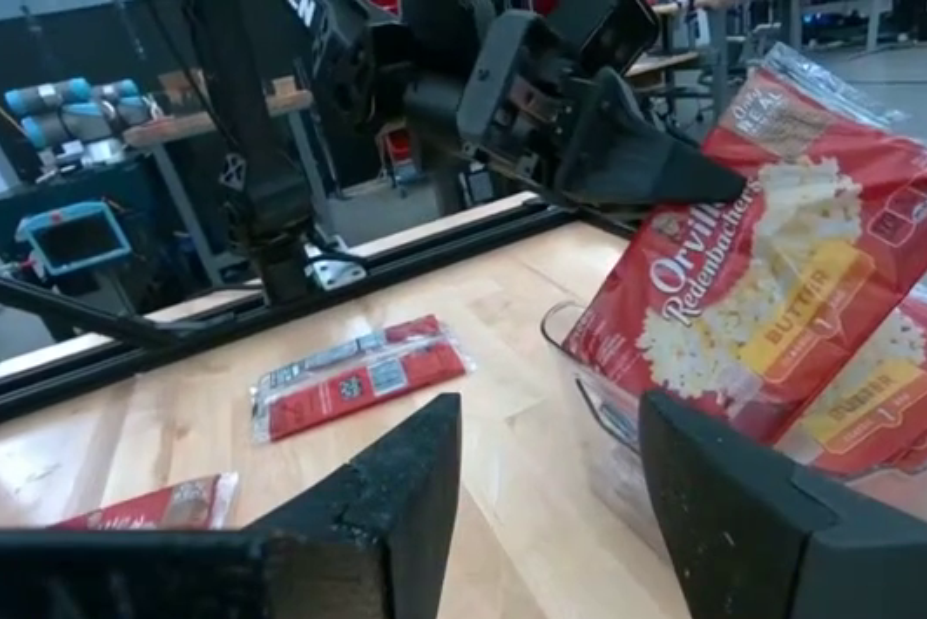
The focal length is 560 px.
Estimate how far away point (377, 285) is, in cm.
64.2
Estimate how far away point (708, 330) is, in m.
0.234
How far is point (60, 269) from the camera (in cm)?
210.6
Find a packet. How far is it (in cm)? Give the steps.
Position in the image: (405, 358)
Edges: (253, 411), (453, 340)
Size in the image = √((453 − 253)² + (411 − 340)²) = 212 px
Actual size ≈ 17.5 cm
Distance from the camera = focal length × actual size ÷ size in the image = 560 × 17.5 ÷ 212 = 46.2 cm
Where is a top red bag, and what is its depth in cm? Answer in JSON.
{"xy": [757, 285], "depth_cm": 22.6}
